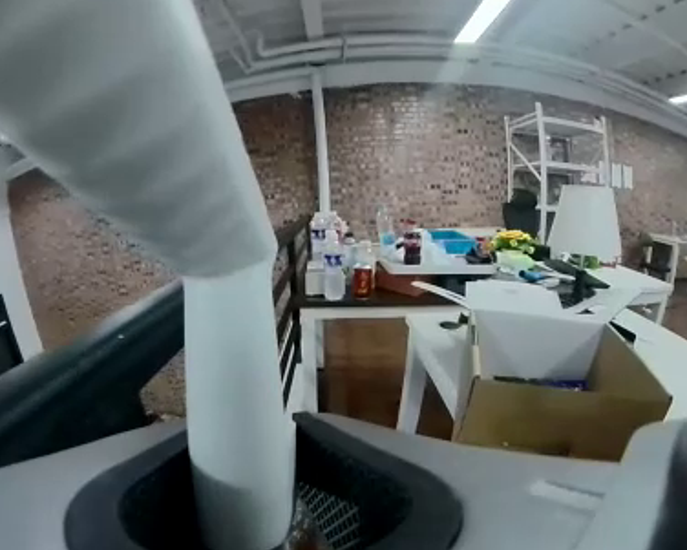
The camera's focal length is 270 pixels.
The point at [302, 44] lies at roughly 2.22 meters from the camera.
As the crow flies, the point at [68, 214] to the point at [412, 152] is 5.00 meters.
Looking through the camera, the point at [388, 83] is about 2.92 meters away.
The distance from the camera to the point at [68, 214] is 2.86 meters.
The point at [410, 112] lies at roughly 3.01 meters from the camera.
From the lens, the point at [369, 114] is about 2.99 meters away.
